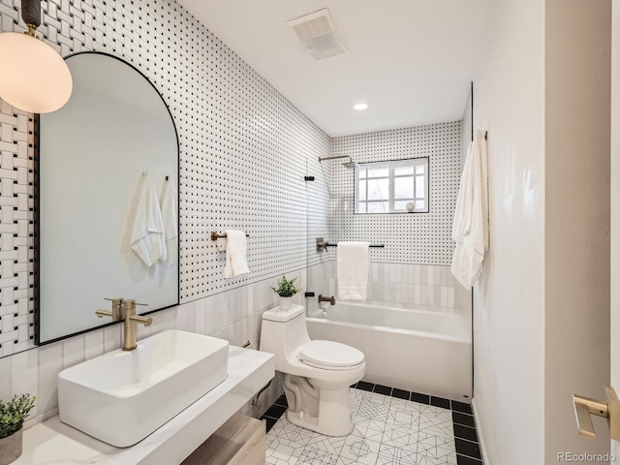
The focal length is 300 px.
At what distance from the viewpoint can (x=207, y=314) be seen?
178 centimetres

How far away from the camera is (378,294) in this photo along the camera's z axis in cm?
357

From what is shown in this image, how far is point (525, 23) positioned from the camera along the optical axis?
0.95 meters

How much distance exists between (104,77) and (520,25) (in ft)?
5.27

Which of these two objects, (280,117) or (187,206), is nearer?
(187,206)

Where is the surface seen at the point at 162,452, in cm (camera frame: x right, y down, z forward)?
(-46, 68, 92)

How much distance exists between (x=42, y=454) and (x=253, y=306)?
138 cm

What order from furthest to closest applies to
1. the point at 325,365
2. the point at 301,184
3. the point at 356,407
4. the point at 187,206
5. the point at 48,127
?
the point at 301,184, the point at 356,407, the point at 325,365, the point at 187,206, the point at 48,127

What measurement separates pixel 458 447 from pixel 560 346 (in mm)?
1726

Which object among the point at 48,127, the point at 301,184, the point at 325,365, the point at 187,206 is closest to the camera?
the point at 48,127

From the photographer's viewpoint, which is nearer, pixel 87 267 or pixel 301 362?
pixel 87 267

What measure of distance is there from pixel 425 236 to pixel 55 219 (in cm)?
324

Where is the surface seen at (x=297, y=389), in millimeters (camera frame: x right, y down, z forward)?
(-92, 1194, 2256)

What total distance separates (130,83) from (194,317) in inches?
47.8

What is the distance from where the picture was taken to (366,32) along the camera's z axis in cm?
178

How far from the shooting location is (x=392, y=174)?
3691 mm

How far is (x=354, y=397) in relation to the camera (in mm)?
2574

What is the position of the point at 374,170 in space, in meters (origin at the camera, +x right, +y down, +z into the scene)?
(0.82, -0.80, 3.79)

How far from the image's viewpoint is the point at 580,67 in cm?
73

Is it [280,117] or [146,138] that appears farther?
[280,117]

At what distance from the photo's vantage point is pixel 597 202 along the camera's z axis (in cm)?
71

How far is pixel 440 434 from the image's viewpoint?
2104mm

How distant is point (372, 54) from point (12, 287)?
2220 millimetres
